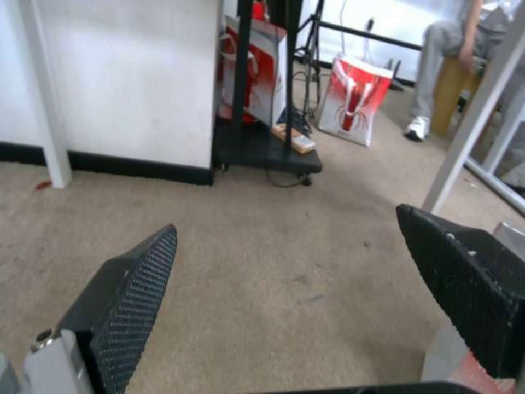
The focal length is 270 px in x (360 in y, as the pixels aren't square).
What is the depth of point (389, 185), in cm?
119.5
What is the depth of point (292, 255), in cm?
76.4
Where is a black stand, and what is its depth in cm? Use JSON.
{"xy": [241, 144], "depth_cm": 101.8}
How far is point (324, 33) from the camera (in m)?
2.71
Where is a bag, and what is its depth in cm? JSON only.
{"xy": [358, 85], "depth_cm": 134.6}
